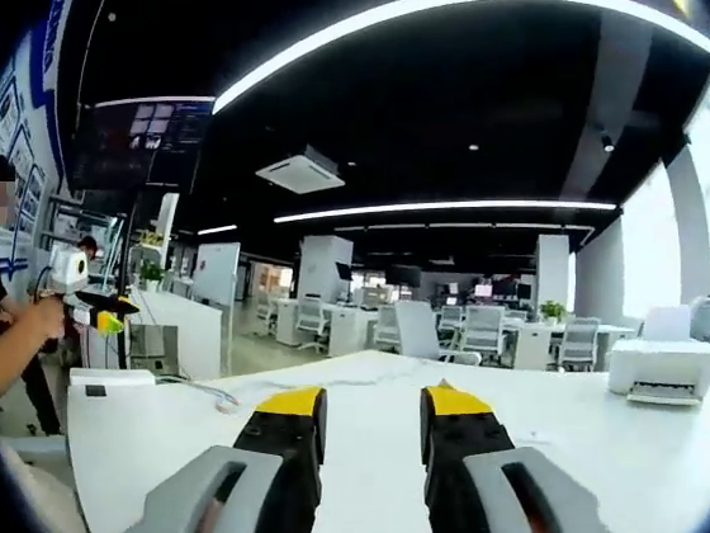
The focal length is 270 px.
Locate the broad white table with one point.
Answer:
[577,454]

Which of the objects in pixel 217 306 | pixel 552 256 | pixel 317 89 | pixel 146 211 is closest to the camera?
pixel 317 89

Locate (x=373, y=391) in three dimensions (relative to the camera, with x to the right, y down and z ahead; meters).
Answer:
(0.046, 0.337, 0.664)

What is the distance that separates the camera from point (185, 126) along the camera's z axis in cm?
68.0

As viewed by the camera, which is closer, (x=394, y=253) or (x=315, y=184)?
(x=315, y=184)

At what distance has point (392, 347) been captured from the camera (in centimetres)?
381.5

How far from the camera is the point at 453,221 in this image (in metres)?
4.68

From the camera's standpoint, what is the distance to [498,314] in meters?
2.68

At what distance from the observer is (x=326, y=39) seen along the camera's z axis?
1.30 meters

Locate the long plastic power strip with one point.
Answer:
[110,380]

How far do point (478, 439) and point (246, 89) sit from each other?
2.53 meters

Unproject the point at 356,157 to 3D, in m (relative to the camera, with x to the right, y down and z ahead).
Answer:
(0.010, -1.422, 3.306)

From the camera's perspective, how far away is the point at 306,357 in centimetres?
373.1

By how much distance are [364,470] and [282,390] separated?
0.35 meters

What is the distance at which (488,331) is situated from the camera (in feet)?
8.84

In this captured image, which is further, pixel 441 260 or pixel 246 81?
pixel 441 260

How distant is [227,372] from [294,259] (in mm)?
3229

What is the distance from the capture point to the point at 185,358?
166.8cm

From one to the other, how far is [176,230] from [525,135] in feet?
19.41
